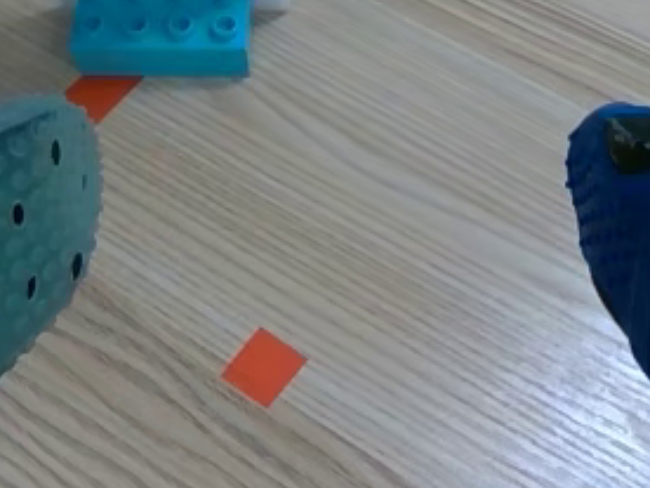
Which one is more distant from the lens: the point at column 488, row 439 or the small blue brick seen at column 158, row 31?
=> small blue brick seen at column 158, row 31
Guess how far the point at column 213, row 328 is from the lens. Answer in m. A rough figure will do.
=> 0.31
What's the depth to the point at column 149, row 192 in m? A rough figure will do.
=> 0.33
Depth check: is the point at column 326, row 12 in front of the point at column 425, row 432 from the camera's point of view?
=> no
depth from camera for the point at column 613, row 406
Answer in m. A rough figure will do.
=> 0.29
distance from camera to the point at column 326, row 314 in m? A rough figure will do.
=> 0.31
